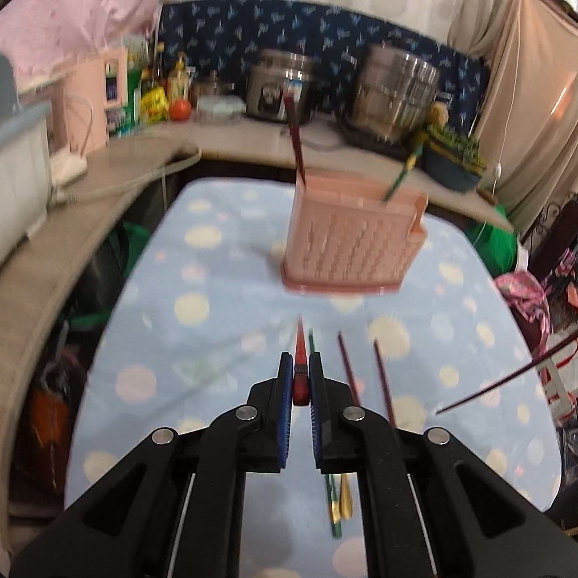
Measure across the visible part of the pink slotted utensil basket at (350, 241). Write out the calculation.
True size ≈ 16.0 cm
Edges: (347, 292), (367, 177)
Apparent size = sqrt((367 - 347)^2 + (292 - 177)^2) = 117 px
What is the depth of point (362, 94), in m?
0.686
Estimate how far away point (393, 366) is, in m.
0.320
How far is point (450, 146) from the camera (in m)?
0.660
